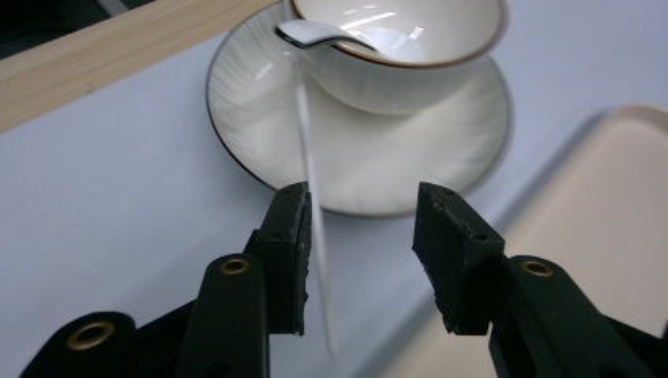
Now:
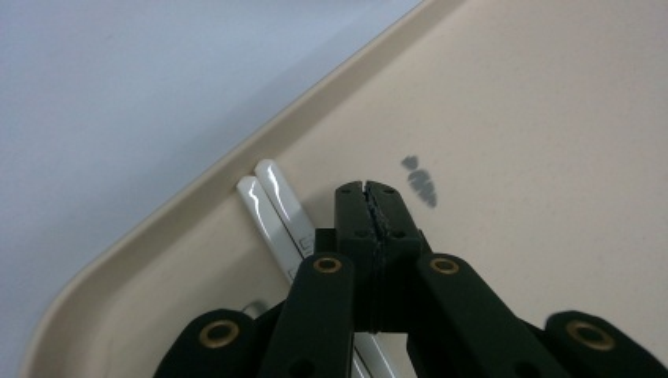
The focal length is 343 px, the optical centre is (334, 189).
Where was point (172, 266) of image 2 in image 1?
out of view
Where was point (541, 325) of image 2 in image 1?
on the gripper
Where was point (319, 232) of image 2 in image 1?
on the gripper
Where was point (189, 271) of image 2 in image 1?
out of view
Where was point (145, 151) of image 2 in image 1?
out of view
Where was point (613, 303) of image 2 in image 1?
out of view
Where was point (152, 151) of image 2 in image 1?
out of view
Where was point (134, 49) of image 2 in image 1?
hidden
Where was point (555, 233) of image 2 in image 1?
out of view
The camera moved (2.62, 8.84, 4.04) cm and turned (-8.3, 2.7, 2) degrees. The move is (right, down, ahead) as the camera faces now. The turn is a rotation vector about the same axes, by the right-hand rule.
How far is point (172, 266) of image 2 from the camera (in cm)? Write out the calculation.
Same point in image 1: out of view, so can't triangulate
Depth ~ 10.9 cm
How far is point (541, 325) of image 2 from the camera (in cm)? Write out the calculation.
Same point in image 1: it moves with the camera, so can't triangulate
Depth ~ 11.3 cm
